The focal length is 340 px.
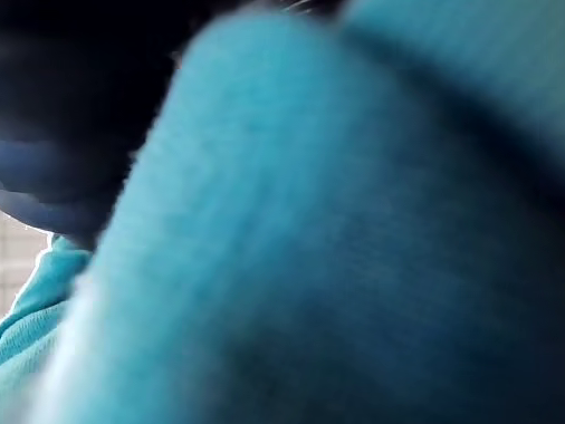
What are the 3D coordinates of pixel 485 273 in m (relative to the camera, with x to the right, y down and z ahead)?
(0.030, 0.009, 0.054)

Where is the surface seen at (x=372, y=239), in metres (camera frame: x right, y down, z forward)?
(0.014, 0.004, 0.057)

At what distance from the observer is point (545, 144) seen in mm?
56

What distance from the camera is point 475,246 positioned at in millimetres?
55

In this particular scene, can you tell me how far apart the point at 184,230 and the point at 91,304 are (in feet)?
0.078

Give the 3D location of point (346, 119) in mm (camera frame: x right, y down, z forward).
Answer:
(11, -16, 59)

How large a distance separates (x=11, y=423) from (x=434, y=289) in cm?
7.3

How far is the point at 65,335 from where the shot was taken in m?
0.062

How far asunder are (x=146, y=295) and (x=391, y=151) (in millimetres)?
48

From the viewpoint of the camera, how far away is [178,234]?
2.30 inches

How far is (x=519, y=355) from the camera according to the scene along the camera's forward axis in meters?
0.053

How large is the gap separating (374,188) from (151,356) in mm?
46

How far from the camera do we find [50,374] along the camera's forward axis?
0.197ft

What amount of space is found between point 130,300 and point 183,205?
0.063 ft

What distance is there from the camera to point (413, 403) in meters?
0.053

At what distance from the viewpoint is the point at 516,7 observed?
55mm

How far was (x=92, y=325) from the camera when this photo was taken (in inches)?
2.30

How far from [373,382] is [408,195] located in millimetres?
31
